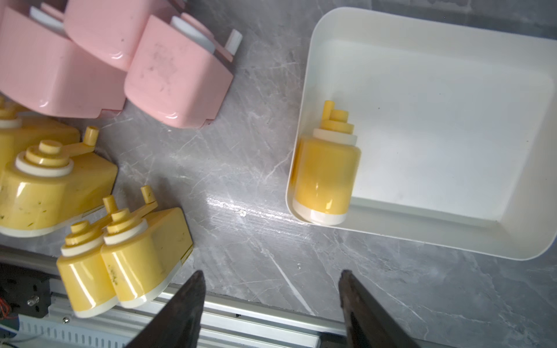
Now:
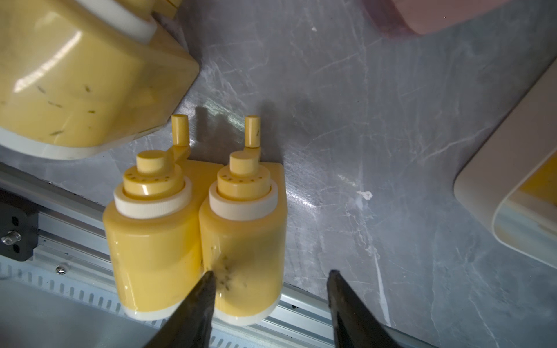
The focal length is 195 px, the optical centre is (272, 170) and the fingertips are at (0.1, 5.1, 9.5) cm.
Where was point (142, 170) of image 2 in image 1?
[74, 231]
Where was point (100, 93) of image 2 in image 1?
[46, 202]
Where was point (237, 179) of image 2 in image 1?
[115, 224]
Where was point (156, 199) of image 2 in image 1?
[81, 244]
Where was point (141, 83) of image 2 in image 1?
[69, 191]
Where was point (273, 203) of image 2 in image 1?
[141, 229]
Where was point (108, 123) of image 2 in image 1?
[56, 213]
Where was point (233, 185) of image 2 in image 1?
[115, 226]
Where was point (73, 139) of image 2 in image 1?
[38, 225]
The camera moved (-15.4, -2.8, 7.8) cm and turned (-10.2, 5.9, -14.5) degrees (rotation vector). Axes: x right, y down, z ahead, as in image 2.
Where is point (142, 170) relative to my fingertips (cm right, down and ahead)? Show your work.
In image 1: (74, 231)
Lens distortion: small
Corrected for the turn = (74, 231) rotated by (10.2, -5.9, 14.5) degrees = (27, 141)
Parallax in x = 27 - 142 = -115 px
Pixels from centre = 27 - 272 = -245 px
Depth = (focal length × move right - pixels from centre × move ahead) / parallax = (195 × (-15.4) - (-245) × 7.8) / (-115) = (-3003 - (-1911)) / (-115) = -1092 / (-115) = 9.5 cm
Right of the camera = (x - centre x) × depth / focal length = (142 - 272) × 9.5 / 195 = -6.3 cm
Down from the camera = (y - centre y) × depth / focal length = (170 - 170) × 9.5 / 195 = 0.0 cm
Offset = (right, down, depth) - fingertips = (-6.3, 0.0, 9.5) - (0.1, 5.1, 9.5) = (-6.4, -5.1, 0.0) cm
Between the fingers? no
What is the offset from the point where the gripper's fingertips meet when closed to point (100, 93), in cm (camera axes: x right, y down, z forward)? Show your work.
In image 1: (46, 202)
Lens distortion: small
Corrected for the turn = (46, 202) rotated by (10.2, -5.9, 14.5) degrees = (-8, 100)
Parallax in x = -8 - 100 = -108 px
Pixels from centre = -8 - 272 = -280 px
Depth = (focal length × move right - pixels from centre × move ahead) / parallax = (195 × (-15.4) - (-280) × 7.8) / (-108) = (-3003 - (-2184)) / (-108) = -819 / (-108) = 7.6 cm
Right of the camera ≈ -6.7 cm
Down from the camera ≈ -2.8 cm
Offset = (right, down, depth) - fingertips = (-6.7, -2.8, 7.6) - (0.1, 5.1, 9.5) = (-6.8, -7.9, -1.9) cm
Between the fingers? no
